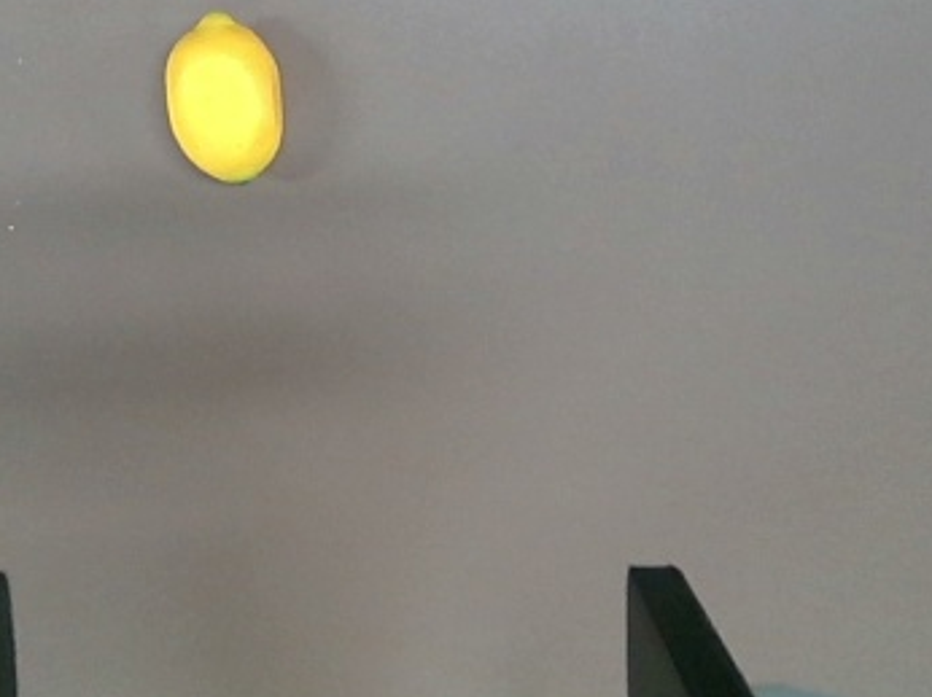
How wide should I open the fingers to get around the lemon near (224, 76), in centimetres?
6.0

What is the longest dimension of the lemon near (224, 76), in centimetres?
9.0

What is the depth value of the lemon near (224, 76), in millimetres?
537

